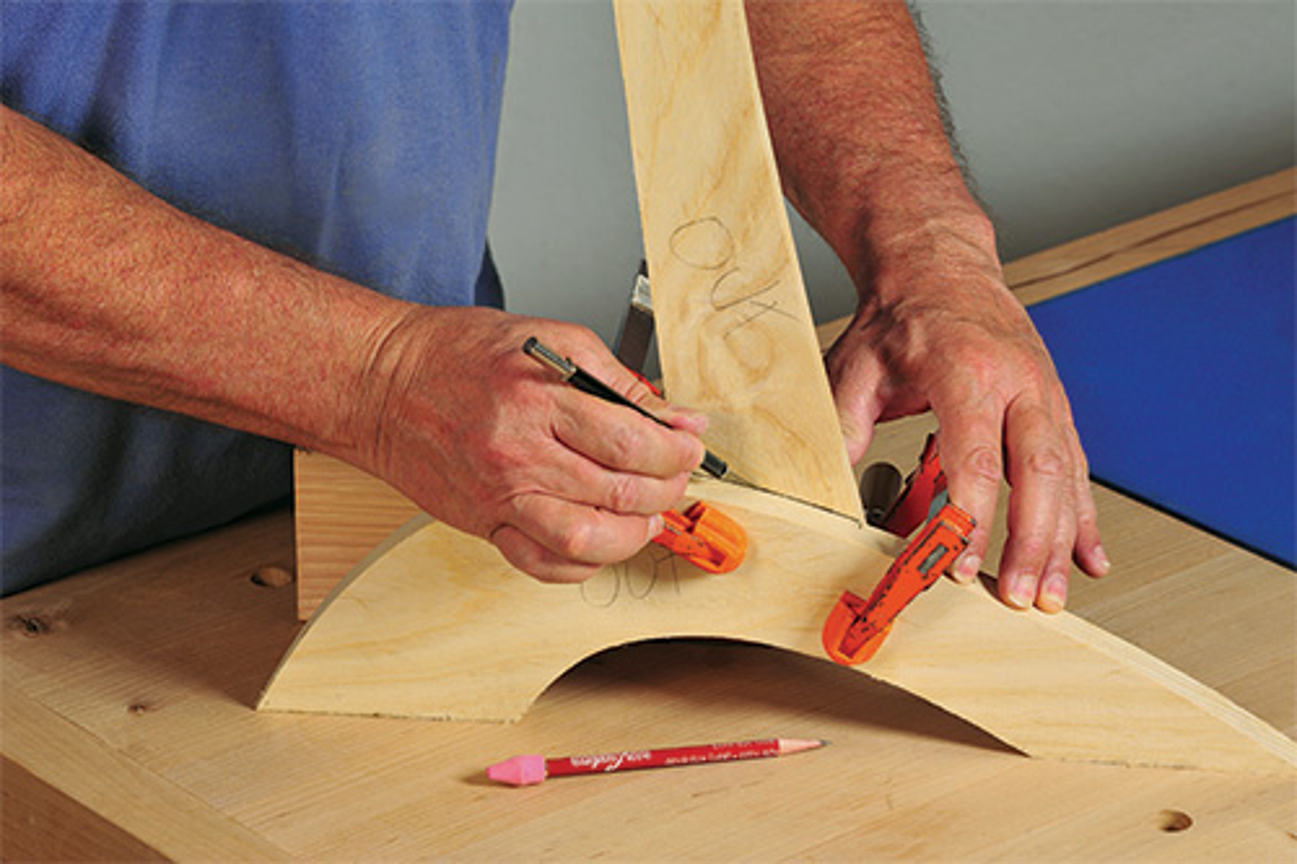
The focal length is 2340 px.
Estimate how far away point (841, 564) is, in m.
1.08
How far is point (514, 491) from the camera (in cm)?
105.7
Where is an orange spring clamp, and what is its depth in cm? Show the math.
Position in the image: (896, 590)
Edges: (831, 655), (966, 515)
Size in pixels = sqrt((966 - 831)^2 + (655 - 515)^2) = 194 px
Actual size ≈ 8.7 cm
Distance = focal length * actual size / size in pixels = 2340 * 8.7 / 194 = 104.9 cm
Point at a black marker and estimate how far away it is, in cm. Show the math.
Position in the image: (610, 395)
Edges: (525, 343), (743, 481)
Size in pixels = sqrt((743 - 525)^2 + (481 - 343)^2) = 258 px
Actual size ≈ 11.4 cm
Distance = focal length * actual size / size in pixels = 2340 * 11.4 / 258 = 103.4 cm
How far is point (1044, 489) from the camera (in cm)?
114.1
